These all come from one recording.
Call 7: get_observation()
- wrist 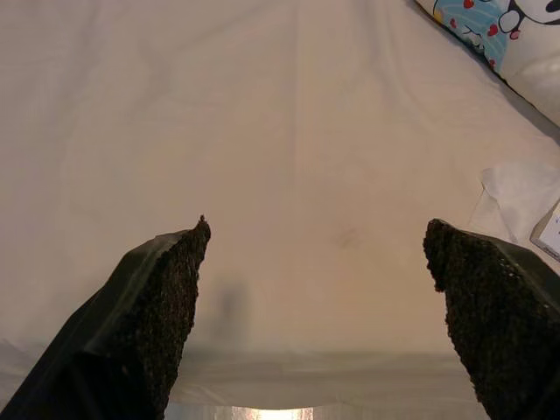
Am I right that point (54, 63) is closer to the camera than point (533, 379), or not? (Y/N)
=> N
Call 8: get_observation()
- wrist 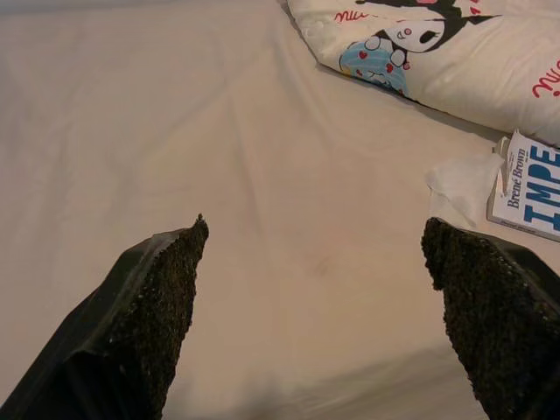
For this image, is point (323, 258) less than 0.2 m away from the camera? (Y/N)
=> N
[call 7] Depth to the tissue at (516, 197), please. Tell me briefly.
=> About 0.427 m.
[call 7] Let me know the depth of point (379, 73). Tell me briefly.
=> Its depth is about 0.493 m.
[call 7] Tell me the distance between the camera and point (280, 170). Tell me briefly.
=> 0.415 m or so.
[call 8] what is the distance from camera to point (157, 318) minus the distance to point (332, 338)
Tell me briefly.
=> Approximately -0.300 m.
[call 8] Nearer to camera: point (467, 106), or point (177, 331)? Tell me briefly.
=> Point (177, 331), it seems.
